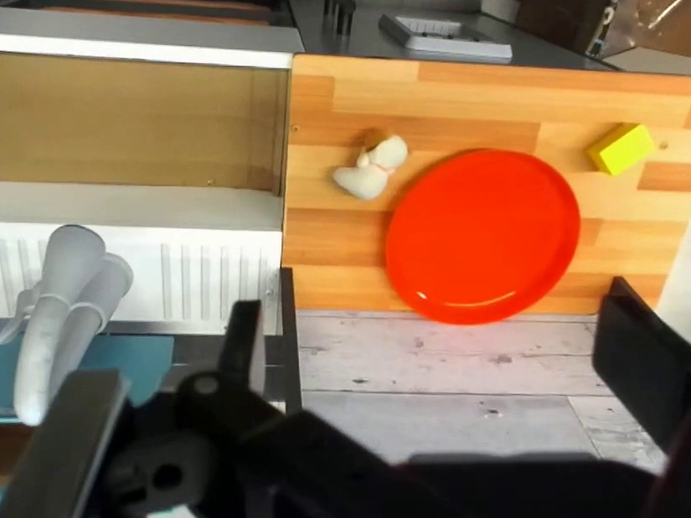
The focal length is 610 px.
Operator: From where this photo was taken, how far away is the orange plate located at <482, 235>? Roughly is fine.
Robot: 23 inches
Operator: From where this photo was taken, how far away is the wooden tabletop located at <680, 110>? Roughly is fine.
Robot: 22 inches
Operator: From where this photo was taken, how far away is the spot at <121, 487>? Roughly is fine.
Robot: 4 inches
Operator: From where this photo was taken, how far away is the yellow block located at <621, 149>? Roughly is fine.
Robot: 22 inches
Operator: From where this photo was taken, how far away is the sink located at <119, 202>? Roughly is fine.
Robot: 24 inches
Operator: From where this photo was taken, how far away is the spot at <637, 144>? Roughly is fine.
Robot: 22 inches
